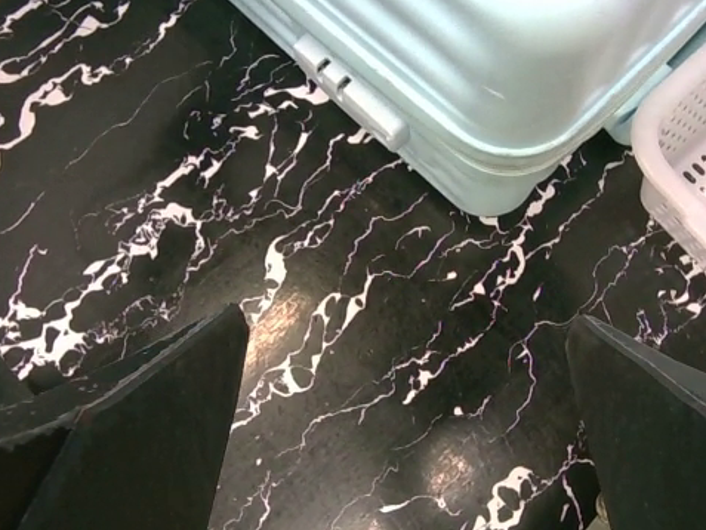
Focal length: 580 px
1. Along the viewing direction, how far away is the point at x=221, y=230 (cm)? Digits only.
41.9
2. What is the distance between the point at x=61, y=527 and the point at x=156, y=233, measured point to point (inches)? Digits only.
14.3
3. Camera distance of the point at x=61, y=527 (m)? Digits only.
0.078
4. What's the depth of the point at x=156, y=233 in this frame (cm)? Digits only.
42.3
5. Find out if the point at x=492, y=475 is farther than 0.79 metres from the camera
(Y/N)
N
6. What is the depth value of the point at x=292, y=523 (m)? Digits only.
0.374
